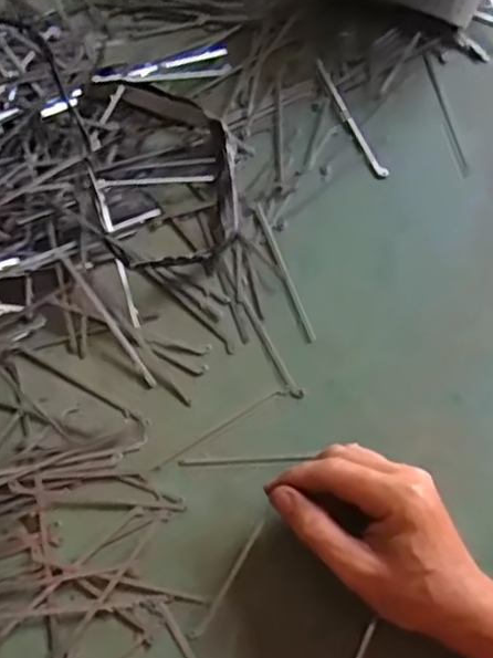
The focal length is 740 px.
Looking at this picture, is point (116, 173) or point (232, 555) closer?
point (232, 555)

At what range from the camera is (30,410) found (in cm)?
46.8

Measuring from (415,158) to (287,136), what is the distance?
93mm

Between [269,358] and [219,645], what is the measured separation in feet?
0.579

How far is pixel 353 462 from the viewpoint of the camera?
40.2cm

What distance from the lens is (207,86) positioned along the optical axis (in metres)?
0.569

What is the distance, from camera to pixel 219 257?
0.507m

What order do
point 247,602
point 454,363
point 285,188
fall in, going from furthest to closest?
point 285,188
point 454,363
point 247,602

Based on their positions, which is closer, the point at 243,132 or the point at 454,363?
the point at 454,363

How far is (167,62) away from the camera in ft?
1.843

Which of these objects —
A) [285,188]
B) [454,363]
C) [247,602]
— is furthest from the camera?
[285,188]

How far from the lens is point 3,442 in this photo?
46.1cm

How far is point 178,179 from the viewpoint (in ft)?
1.753

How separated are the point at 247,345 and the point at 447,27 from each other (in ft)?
0.990

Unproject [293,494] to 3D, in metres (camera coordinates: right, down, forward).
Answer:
(0.026, 0.090, 0.403)

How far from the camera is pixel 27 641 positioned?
16.41 inches

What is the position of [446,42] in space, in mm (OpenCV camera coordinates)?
(152, -219, 576)

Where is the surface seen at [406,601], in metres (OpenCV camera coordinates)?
(0.082, 0.139, 0.378)

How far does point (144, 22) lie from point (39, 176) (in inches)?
6.87

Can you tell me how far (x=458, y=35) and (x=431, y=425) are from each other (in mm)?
310

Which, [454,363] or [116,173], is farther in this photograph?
[116,173]

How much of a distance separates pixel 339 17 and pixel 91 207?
25.4 cm

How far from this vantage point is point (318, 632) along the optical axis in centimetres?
42.4
